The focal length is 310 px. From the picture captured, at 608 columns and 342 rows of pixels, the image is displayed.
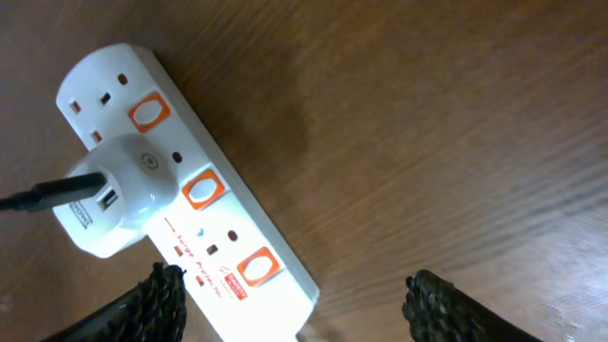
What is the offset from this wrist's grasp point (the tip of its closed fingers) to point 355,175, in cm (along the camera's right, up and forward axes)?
(3.1, 3.2, 7.9)

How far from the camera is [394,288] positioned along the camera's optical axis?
18.0 centimetres

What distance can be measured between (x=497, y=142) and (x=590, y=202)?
50 mm

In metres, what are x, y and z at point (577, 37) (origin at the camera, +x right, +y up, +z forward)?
(0.122, 0.058, 0.135)

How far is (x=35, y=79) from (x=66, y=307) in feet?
0.635

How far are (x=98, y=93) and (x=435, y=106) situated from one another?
0.192m

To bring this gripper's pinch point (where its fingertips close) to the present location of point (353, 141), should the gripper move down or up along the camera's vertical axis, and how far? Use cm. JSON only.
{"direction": "up", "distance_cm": 5.1}

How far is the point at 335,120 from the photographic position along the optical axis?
171 mm

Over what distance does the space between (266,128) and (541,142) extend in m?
0.141

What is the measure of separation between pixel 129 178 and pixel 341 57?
12.3cm

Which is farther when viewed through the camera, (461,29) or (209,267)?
(209,267)

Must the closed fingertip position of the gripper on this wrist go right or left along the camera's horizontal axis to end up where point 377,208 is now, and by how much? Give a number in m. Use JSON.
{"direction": "right", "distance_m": 0.043}

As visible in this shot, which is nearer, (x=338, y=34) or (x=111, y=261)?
(x=338, y=34)

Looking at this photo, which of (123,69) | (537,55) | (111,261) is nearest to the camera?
(537,55)

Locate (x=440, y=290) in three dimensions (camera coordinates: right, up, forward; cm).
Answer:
(3.6, -3.1, 7.8)

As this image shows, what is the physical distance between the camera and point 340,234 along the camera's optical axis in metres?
0.183

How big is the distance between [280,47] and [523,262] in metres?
0.173

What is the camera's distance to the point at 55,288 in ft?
0.881

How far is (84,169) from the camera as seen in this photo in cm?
15.0

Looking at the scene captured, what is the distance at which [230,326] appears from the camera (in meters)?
0.189

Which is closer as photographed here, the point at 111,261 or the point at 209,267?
the point at 209,267

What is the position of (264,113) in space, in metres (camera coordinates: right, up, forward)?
(-0.022, 0.033, 0.183)

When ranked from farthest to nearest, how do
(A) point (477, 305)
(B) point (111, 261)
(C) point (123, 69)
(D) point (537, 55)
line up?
(B) point (111, 261) → (C) point (123, 69) → (D) point (537, 55) → (A) point (477, 305)

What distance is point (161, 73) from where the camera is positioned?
186mm

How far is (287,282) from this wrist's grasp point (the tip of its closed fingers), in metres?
0.087

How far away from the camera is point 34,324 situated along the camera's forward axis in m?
0.286

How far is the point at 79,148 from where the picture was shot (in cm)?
23.1
